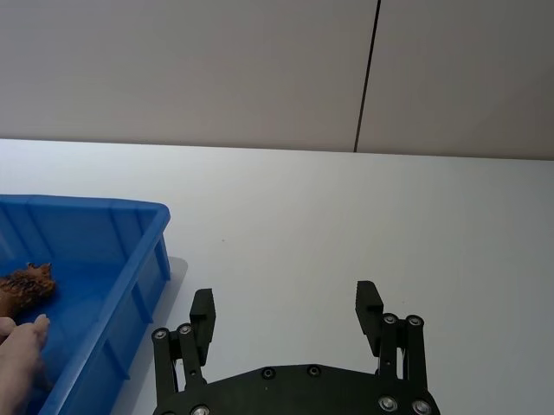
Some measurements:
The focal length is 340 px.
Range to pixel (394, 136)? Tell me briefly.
The camera is separated from pixel (394, 136) by 51.3 cm.
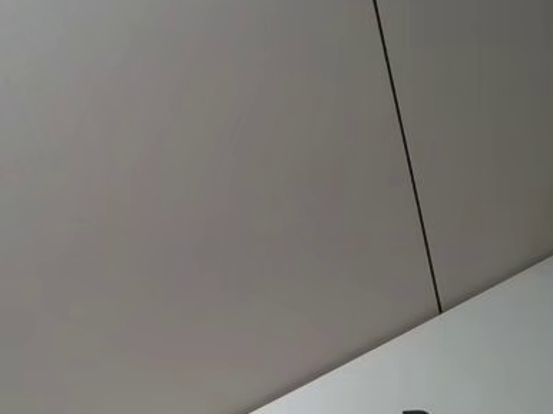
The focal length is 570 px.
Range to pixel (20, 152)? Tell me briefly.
The camera is separated from pixel (20, 152) by 47.1 cm.
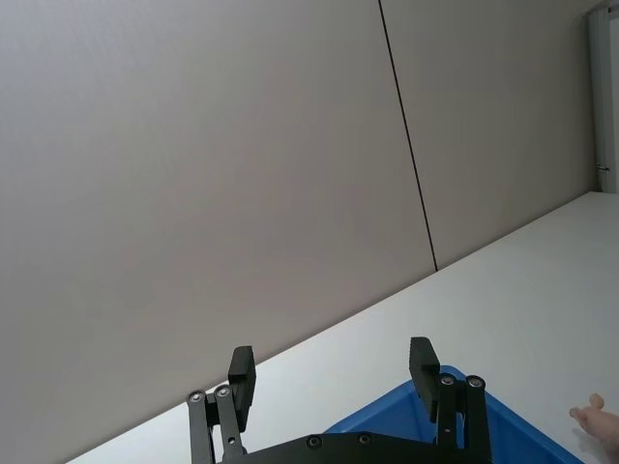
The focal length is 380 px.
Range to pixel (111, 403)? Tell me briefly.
The camera is separated from pixel (111, 403) by 50.1 cm.
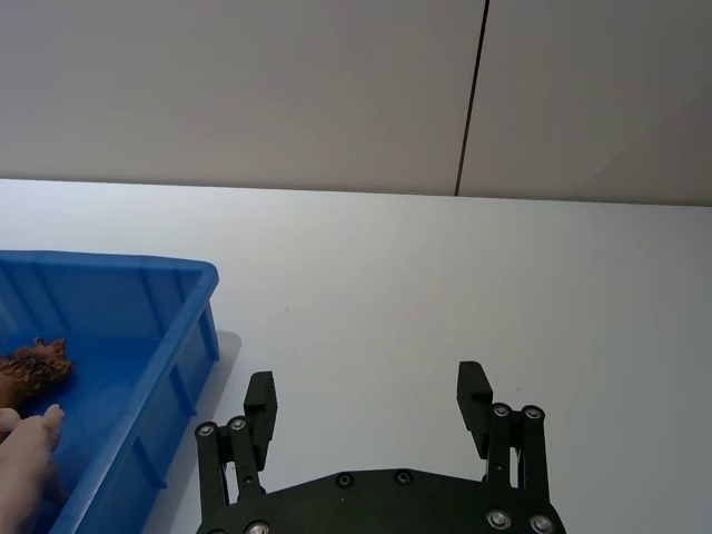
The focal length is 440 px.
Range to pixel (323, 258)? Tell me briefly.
The camera is separated from pixel (323, 258) by 42.1 cm.
